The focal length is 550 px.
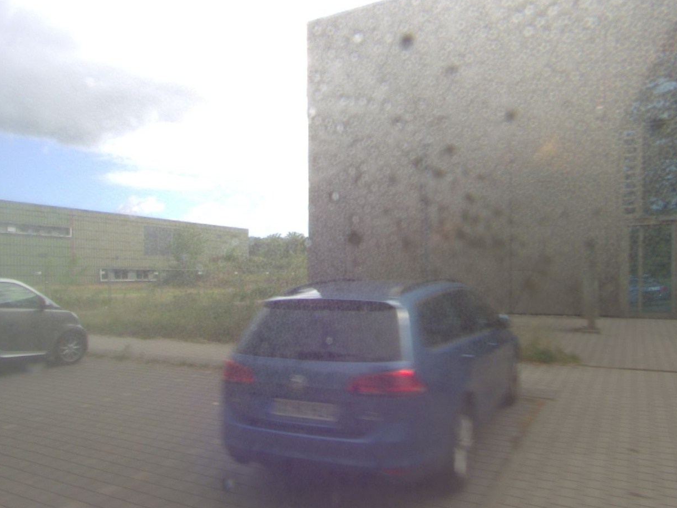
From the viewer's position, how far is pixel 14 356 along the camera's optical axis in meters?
8.40

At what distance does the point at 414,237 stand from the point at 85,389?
12.3 meters

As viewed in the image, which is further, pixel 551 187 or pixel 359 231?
pixel 359 231

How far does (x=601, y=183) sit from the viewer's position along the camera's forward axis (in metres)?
15.3

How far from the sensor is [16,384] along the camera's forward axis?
7.61 metres

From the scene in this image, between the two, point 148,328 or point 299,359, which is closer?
point 299,359

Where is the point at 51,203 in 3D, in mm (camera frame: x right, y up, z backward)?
(-36307, 6114, -67742)

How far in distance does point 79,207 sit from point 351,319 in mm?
76279

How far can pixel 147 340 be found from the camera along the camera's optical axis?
11.9 m

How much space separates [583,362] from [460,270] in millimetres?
8392

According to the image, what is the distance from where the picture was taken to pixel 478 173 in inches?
668

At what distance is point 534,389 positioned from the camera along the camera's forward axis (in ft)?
22.6

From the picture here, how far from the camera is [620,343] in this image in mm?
10628

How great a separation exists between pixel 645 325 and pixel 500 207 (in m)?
5.07

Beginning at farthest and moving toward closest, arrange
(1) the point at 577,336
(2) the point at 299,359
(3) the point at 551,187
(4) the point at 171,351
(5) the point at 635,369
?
(3) the point at 551,187 > (1) the point at 577,336 > (4) the point at 171,351 > (5) the point at 635,369 > (2) the point at 299,359

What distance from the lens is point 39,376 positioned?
8.14 metres

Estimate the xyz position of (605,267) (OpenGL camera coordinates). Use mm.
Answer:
(7219, -366, -15220)

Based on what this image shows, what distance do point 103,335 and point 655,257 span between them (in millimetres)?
14175

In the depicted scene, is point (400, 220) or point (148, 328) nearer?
point (148, 328)

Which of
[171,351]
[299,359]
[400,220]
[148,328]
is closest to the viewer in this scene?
[299,359]

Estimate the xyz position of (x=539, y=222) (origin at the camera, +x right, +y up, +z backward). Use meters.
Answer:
(5.74, 0.85, -16.07)

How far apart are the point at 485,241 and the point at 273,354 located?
46.0ft

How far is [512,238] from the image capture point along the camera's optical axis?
16.4m
